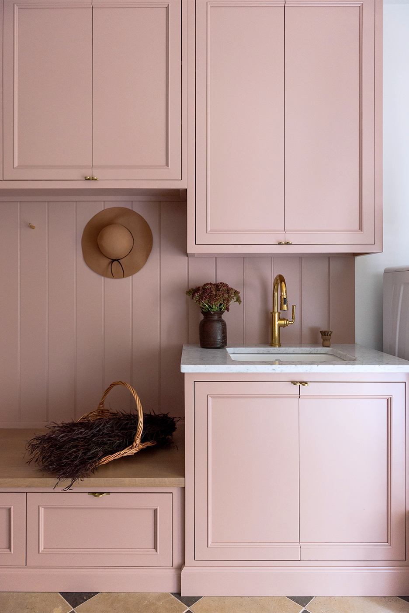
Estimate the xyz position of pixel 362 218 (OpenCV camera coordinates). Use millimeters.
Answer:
(703, -394, 1809)

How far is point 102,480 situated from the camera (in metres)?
1.60

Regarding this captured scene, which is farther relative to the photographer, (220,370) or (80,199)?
(80,199)

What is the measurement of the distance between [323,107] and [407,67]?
28.2 inches

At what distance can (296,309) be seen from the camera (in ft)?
7.11

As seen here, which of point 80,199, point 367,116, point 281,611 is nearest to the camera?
point 281,611

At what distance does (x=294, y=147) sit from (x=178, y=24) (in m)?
0.74

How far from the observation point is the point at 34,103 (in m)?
1.80

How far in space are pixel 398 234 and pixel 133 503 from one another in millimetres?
1829

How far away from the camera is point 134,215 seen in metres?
2.14

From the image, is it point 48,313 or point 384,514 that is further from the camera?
point 48,313

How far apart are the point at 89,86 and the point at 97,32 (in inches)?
9.2

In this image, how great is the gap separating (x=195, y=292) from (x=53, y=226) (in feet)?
2.80

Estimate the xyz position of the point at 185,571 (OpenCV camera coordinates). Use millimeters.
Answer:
(-75, 1043, 1597)

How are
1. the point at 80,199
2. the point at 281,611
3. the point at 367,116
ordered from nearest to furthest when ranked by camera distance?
the point at 281,611
the point at 367,116
the point at 80,199

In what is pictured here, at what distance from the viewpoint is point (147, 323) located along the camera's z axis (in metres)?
2.17

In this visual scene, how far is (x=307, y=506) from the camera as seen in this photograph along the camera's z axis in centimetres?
159

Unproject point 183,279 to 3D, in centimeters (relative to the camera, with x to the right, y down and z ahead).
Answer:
(-11, -15, 216)

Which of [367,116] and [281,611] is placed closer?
[281,611]

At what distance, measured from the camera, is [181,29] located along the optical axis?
178 centimetres

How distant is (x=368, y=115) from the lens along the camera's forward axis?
179cm

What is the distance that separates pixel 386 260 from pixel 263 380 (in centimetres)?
107

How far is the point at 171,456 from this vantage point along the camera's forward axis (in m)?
1.80
